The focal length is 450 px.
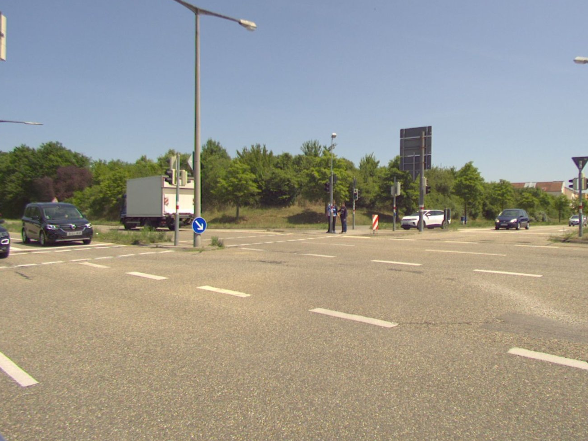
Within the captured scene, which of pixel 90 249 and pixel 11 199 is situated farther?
pixel 11 199

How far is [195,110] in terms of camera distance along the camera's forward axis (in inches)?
666

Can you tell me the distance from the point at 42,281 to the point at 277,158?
4896cm

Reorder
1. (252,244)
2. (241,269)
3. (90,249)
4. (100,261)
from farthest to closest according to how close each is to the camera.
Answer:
(252,244)
(90,249)
(100,261)
(241,269)

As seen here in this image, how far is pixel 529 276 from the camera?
30.4ft

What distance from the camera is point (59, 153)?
81.4 m

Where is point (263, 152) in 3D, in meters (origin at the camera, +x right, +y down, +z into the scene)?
(-3.60, -7.92, 54.29)

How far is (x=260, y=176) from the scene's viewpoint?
50.4 m

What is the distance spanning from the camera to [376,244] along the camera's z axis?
18.1 meters

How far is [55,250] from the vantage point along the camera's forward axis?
60.0 feet

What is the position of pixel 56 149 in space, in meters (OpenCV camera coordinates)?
(-41.54, -12.24, 82.98)

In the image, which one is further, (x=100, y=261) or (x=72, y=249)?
(x=72, y=249)

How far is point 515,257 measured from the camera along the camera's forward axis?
1250 centimetres

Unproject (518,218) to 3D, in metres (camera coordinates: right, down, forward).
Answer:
(16.72, -0.09, 32.06)

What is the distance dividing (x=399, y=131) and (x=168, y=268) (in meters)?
21.6

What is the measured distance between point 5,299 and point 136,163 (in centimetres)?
7839

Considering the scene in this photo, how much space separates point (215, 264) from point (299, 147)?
46.4m

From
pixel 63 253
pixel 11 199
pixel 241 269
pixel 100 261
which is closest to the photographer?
pixel 241 269

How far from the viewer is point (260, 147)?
176 ft

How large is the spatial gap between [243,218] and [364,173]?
15732 millimetres

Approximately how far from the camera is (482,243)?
58.0 feet

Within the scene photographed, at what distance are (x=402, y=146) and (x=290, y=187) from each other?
22072mm

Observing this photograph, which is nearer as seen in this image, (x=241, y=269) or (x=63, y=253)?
(x=241, y=269)
